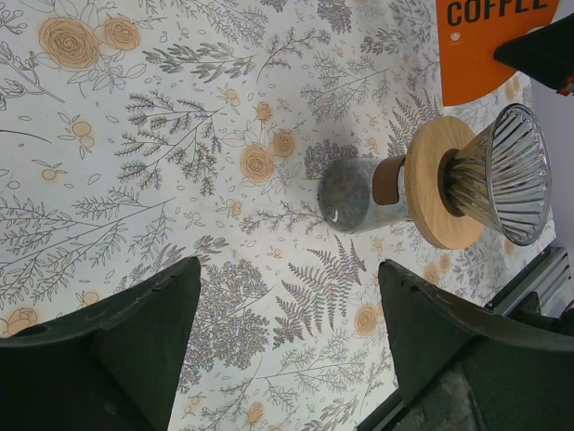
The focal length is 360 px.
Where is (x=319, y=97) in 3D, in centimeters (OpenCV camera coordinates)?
(3.8, -13.6, 42.2)

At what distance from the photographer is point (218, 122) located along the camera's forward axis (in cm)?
34.7

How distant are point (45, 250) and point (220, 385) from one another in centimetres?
19.0

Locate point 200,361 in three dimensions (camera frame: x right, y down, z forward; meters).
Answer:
(-0.078, 0.132, 0.325)

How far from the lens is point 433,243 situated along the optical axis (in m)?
0.310

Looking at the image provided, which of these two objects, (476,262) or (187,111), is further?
(476,262)

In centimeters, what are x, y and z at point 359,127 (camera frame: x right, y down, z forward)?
(9.2, -11.1, 45.9)

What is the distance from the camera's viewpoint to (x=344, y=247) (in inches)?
17.07

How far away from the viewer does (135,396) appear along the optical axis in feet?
0.292

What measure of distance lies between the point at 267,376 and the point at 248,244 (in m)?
0.136

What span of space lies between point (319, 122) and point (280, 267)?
174mm

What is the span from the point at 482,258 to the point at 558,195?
36.6 cm

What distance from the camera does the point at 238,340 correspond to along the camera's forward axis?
0.348 meters

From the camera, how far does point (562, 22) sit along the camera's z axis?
0.339 meters

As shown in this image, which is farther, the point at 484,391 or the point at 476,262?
the point at 476,262

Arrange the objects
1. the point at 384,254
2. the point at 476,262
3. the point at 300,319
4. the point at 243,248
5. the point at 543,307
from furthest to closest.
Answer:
the point at 543,307, the point at 476,262, the point at 384,254, the point at 300,319, the point at 243,248

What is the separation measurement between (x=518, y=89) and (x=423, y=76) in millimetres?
337

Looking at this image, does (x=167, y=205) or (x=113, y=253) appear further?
(x=167, y=205)

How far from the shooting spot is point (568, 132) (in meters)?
0.764

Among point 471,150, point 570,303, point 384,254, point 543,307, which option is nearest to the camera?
point 471,150

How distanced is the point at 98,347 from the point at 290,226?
320 millimetres

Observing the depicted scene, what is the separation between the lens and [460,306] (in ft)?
0.307

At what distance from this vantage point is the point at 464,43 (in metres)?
0.409
